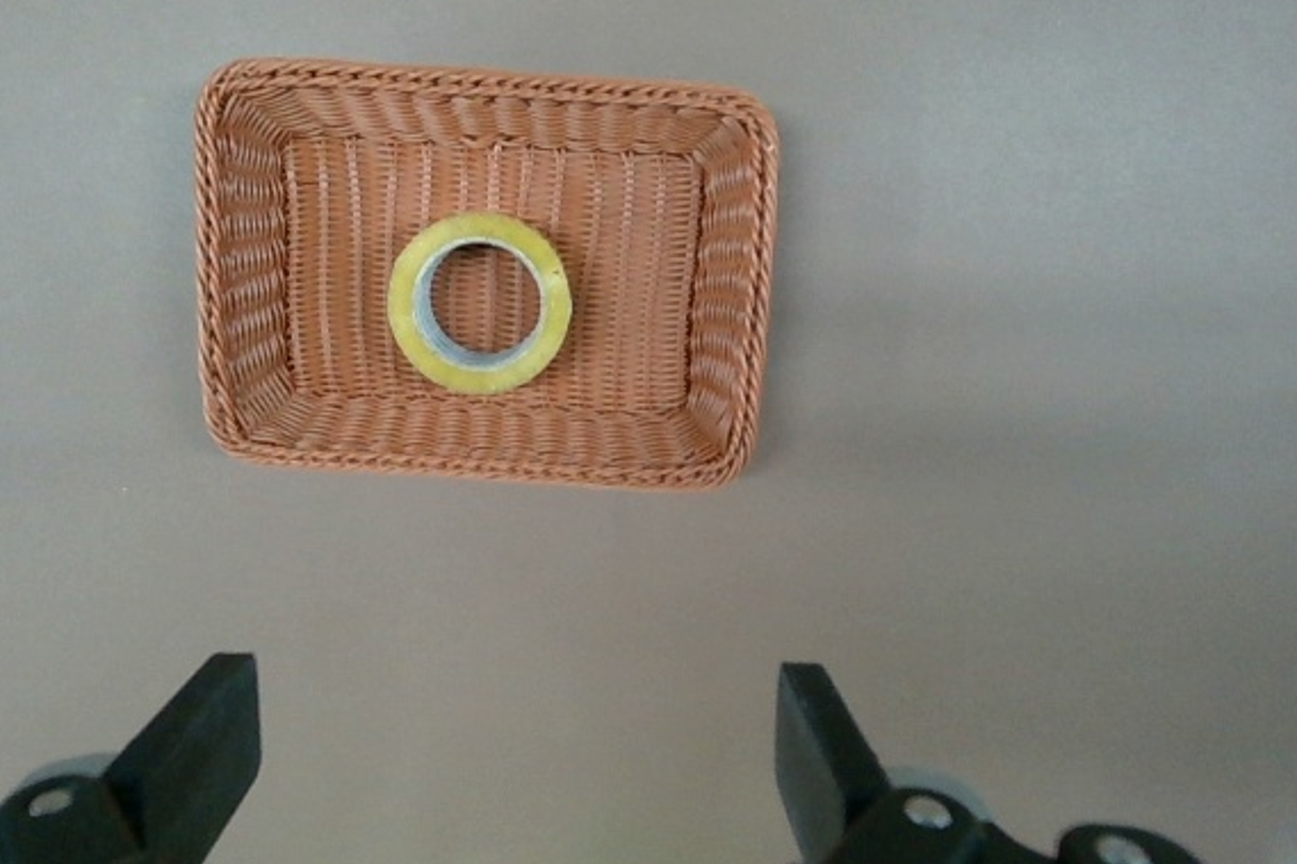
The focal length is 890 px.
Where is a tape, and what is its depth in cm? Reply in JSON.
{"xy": [459, 368], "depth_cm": 56.5}
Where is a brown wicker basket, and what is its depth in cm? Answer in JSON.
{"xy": [327, 160], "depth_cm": 58.0}
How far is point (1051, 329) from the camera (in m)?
0.60
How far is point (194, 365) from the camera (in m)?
0.60
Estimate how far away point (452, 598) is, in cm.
63.3
